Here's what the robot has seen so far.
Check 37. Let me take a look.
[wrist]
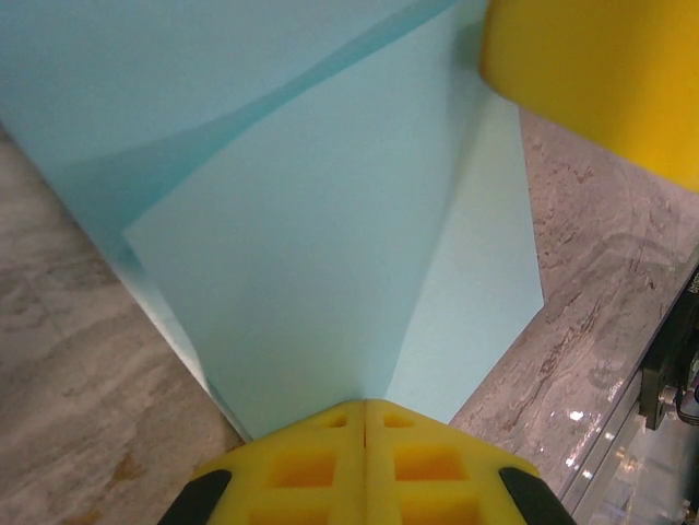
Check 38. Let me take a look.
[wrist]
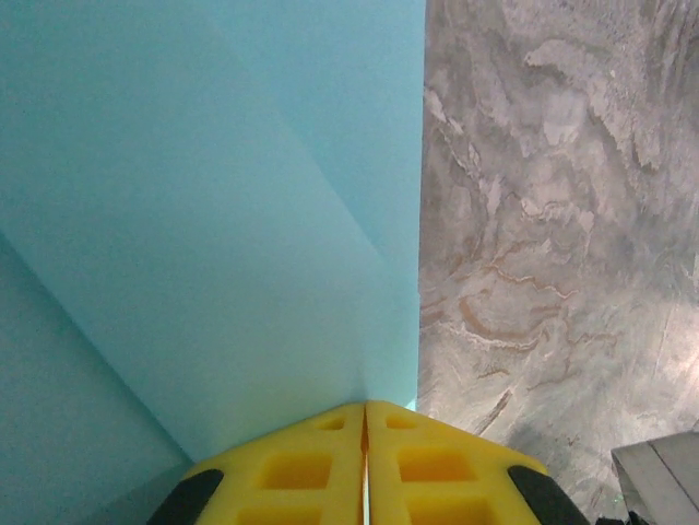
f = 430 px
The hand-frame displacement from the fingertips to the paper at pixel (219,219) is 0.021 m left, 0.051 m up and 0.011 m back.
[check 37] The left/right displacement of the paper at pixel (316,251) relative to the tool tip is 0.008 m left.
